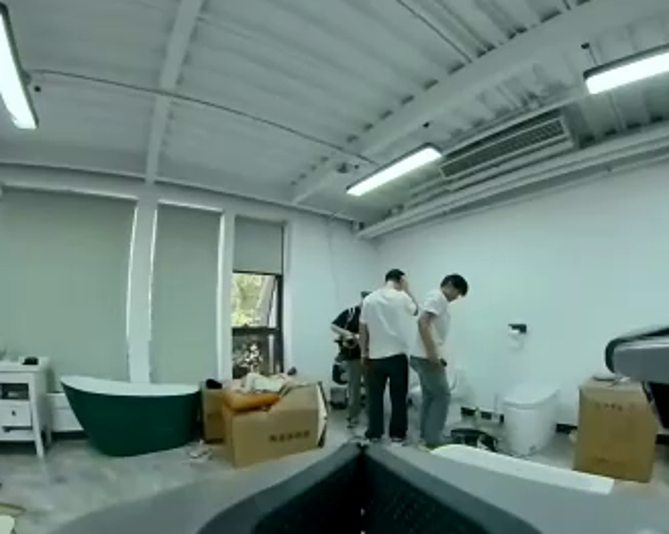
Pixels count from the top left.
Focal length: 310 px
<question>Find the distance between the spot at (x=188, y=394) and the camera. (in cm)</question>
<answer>245.0</answer>
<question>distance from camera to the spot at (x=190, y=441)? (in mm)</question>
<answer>2442</answer>
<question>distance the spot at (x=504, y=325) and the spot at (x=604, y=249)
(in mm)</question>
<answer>1271</answer>
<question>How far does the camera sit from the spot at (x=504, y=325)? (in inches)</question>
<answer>117.8</answer>
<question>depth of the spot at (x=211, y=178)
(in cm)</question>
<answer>322.0</answer>
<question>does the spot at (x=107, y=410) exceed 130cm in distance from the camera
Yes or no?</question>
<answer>yes</answer>
